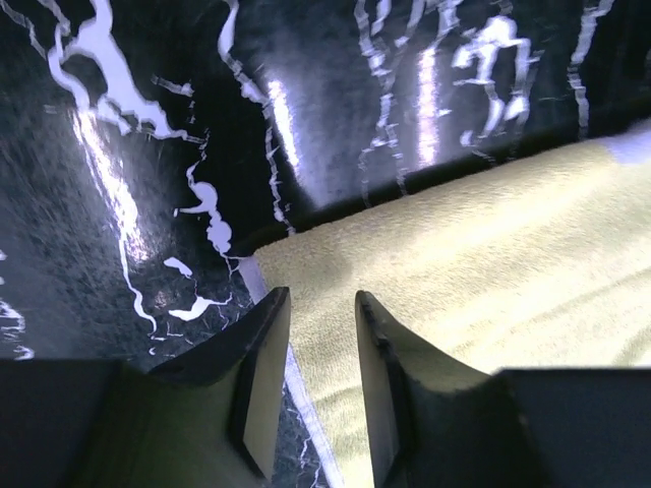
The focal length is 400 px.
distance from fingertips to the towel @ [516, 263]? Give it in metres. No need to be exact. 0.10
